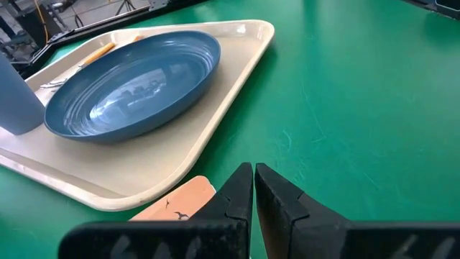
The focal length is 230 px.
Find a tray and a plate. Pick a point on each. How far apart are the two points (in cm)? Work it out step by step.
Tray: pixel (116, 175), depth ≈ 23.0 cm
Plate: pixel (141, 85), depth ≈ 34.1 cm
Gap across the image ≈ 11.4 cm
Depth gap = 34.1 - 23.0 = 11.1 cm
Total distance = √(gap across the image² + depth gap²) = √(11.4² + 11.1²) = 15.9 cm
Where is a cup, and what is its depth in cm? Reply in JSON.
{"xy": [21, 106], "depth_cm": 32.4}
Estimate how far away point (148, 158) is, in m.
0.236
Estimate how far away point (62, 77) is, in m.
0.454
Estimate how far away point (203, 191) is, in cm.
17.9
